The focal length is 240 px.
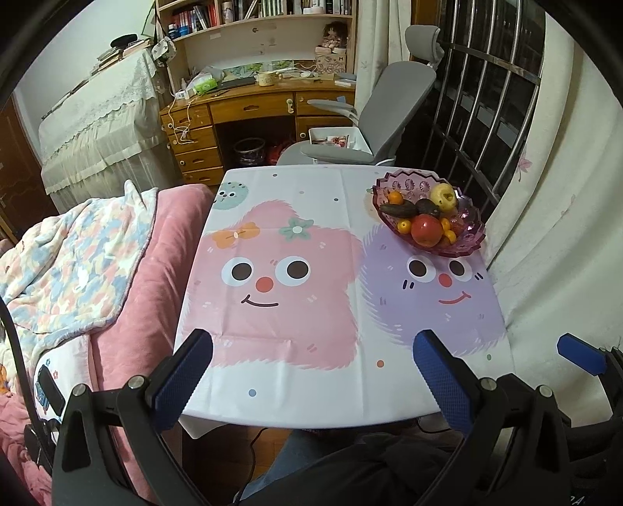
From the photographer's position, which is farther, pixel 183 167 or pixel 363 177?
pixel 183 167

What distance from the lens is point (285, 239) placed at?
0.512 m

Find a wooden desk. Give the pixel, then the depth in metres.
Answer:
[253,104], 1.093 metres

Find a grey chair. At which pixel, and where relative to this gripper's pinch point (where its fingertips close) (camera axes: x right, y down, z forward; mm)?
(373, 116), offset (270, -664, 727)

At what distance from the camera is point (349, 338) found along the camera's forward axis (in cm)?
38.9

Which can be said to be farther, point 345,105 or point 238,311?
point 345,105

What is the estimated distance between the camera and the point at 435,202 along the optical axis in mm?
498

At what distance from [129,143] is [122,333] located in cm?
125.7

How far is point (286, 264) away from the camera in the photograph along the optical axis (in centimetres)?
47.5

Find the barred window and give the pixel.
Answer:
[490, 97]

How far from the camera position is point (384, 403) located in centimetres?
32.3

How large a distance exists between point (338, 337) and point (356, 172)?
477 mm

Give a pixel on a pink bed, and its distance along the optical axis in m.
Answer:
(153,285), 0.602 m

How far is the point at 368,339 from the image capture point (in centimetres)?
38.7

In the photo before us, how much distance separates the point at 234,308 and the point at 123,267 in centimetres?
52.3

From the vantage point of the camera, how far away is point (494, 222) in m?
0.408

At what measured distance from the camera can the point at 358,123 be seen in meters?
1.024

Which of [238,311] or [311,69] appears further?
[311,69]

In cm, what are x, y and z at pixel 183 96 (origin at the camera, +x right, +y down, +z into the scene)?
(-81.7, -108.1, 109.9)

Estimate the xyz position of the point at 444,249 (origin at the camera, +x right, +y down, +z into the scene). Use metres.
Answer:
(0.290, -0.032, 0.459)

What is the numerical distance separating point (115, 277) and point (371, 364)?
79.1 centimetres
